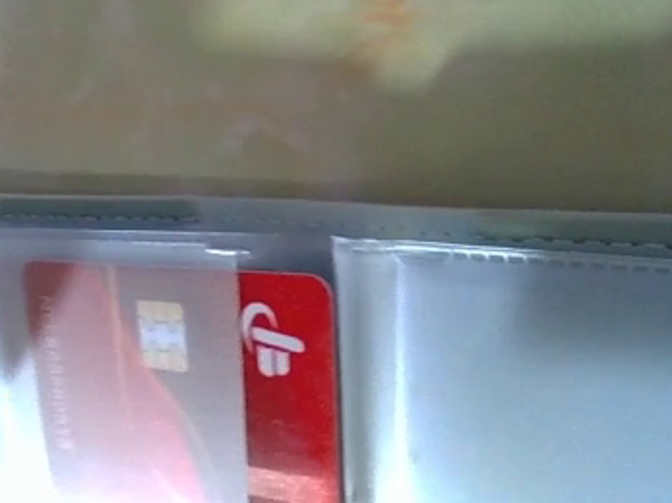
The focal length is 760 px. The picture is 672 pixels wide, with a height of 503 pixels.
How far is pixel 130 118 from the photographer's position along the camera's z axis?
0.118 m

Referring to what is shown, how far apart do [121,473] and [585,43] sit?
0.307 ft

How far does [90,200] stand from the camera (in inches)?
4.88

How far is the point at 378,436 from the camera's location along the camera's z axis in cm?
10.1

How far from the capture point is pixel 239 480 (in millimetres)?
111

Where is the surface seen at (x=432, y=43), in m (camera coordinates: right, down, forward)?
(0.012, -0.026, 0.097)

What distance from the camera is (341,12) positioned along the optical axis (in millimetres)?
101

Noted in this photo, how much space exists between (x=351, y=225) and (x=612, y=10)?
0.131 feet

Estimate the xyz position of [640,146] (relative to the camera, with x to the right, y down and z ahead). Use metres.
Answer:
(0.034, -0.012, 0.090)

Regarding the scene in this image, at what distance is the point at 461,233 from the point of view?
0.097 m

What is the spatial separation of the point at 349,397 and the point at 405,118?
37 millimetres

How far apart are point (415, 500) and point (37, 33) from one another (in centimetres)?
9.4

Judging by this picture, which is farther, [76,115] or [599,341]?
[76,115]

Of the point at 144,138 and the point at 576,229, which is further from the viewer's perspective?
the point at 144,138

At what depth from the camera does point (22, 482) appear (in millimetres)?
134

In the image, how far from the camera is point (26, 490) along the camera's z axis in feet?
0.440

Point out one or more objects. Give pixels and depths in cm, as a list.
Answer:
- red-orange card (285, 389): 10.5 cm
